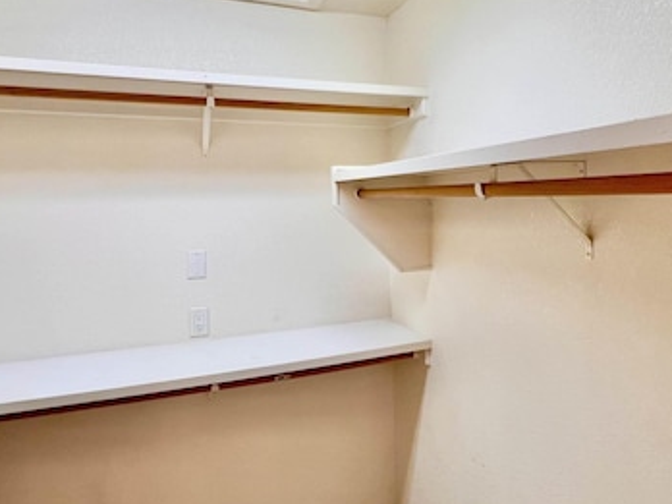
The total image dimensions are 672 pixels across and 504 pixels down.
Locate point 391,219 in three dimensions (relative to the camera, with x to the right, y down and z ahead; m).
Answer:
(0.21, -0.13, 1.85)

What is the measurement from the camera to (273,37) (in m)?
1.99

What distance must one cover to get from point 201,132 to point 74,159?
0.44 meters

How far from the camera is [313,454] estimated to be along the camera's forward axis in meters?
2.21

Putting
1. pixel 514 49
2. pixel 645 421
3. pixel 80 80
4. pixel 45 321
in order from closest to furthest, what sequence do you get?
pixel 645 421 < pixel 514 49 < pixel 80 80 < pixel 45 321

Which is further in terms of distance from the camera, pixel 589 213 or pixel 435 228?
pixel 435 228

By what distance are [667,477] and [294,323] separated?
144 centimetres

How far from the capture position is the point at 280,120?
203cm

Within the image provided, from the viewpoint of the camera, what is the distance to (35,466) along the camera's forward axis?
1902mm

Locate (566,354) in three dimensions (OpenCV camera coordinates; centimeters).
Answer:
(58, 25, 124)

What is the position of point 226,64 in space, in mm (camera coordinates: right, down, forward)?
(-412, -732, 1944)

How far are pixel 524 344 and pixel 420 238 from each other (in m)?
0.64

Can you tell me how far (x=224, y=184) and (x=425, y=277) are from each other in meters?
0.87

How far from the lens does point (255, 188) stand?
6.71 feet

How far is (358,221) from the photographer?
5.97 feet

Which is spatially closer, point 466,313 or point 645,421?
point 645,421

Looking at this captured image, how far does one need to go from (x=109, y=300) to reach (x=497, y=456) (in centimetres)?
145

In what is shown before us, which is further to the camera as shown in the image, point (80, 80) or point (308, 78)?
point (308, 78)

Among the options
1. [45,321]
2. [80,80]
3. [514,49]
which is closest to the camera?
[514,49]

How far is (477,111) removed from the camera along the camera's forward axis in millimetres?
1535

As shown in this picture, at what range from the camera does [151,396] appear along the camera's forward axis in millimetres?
1684

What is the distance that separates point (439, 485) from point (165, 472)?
1044mm

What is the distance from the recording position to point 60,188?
1.85 meters
